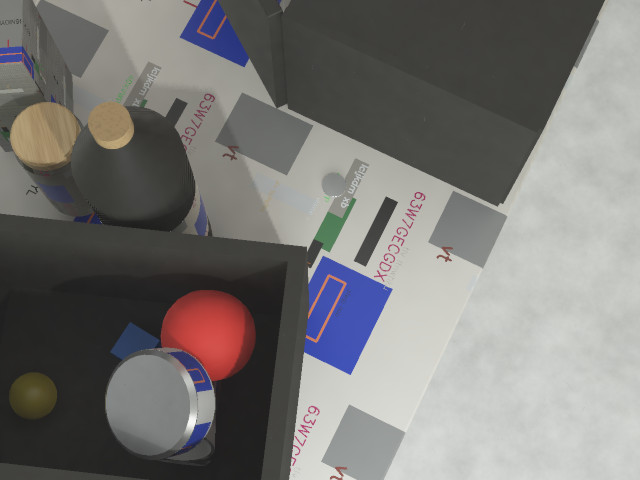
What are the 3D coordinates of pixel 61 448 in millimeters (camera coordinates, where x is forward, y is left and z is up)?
(1023, 239, -193)

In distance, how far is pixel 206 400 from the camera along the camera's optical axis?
2.780ft

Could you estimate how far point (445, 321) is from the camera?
1058 millimetres

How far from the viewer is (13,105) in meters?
0.993

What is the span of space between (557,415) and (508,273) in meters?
0.226

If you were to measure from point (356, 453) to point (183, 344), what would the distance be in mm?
236

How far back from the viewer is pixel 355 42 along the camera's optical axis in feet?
2.994

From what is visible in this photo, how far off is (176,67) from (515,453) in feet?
2.700

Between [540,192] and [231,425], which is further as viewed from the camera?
[540,192]

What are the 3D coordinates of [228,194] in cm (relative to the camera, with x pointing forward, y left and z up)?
(109.1, 9.0, 4.5)

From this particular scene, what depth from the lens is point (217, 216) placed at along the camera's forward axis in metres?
1.085

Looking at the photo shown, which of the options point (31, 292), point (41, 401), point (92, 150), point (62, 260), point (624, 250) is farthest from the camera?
point (624, 250)

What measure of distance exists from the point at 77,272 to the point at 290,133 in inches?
10.49

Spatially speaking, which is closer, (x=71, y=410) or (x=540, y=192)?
(x=71, y=410)

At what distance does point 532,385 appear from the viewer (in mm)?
1653

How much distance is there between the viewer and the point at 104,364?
1.043 m

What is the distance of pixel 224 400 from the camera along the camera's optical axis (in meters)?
1.035
